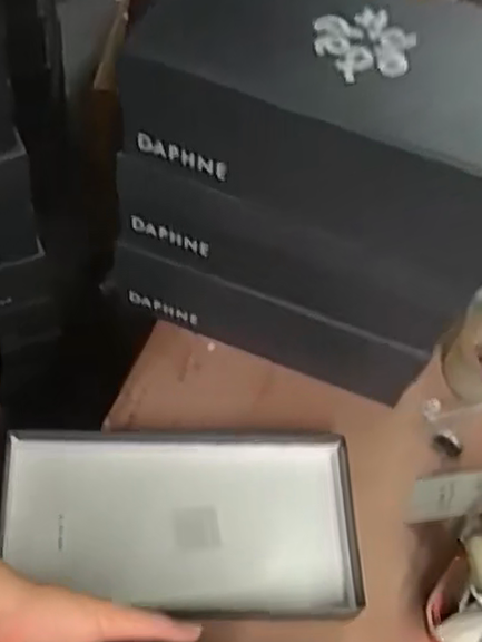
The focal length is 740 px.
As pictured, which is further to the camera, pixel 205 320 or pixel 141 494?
pixel 205 320

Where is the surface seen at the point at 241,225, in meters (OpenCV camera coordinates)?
(-0.003, -0.072, 0.645)

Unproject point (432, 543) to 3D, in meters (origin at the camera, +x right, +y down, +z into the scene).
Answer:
(0.166, 0.198, 0.650)

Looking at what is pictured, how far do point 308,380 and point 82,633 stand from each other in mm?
414

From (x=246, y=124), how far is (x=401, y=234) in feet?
0.460

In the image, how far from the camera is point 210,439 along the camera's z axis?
0.668 m

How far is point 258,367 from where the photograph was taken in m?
0.755

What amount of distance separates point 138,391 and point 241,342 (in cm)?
11.6

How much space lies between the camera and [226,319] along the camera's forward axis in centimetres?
74.3

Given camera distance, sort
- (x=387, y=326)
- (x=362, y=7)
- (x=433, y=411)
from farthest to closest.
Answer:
(x=433, y=411) → (x=387, y=326) → (x=362, y=7)

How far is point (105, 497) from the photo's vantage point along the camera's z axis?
0.649 metres

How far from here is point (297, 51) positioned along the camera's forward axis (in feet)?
1.897

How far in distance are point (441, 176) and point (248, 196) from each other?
0.148m

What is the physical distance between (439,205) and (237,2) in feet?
0.649

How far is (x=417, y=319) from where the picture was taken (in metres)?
0.646

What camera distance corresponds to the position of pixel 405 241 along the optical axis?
0.597 m

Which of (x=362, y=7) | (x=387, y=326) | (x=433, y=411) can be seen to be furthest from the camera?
(x=433, y=411)

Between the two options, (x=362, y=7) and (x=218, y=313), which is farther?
(x=218, y=313)

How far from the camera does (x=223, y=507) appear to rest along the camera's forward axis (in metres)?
0.656

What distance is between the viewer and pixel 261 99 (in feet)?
1.751

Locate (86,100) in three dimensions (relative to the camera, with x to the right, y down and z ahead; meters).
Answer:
(-0.375, -0.497, 1.858)

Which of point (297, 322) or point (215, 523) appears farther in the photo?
point (297, 322)

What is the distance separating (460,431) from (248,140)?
34.6 cm
